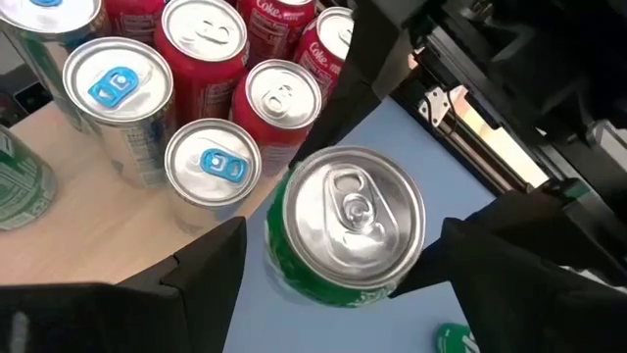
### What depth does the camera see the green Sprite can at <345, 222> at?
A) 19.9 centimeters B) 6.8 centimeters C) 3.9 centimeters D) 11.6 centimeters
D

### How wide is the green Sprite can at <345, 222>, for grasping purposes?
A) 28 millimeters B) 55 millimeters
B

